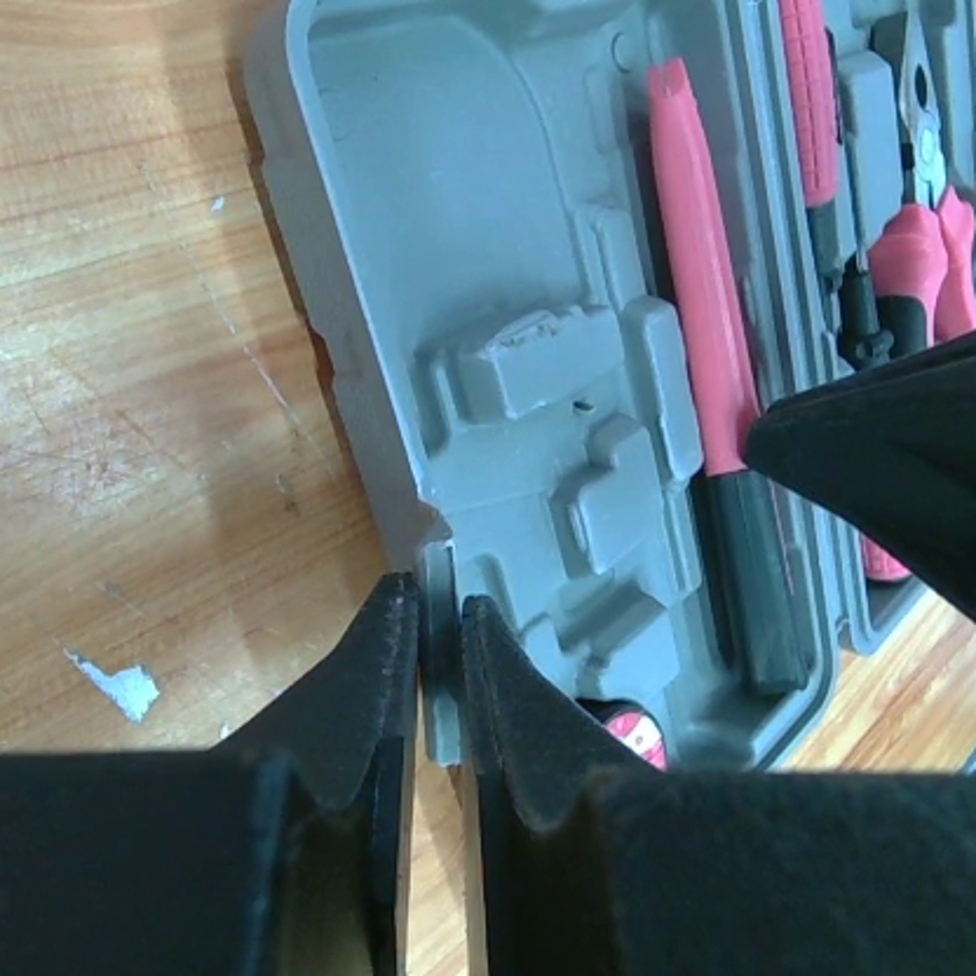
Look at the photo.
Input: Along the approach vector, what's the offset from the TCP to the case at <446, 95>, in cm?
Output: Approximately 8.5 centimetres.
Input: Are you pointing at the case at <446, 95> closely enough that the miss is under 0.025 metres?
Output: No
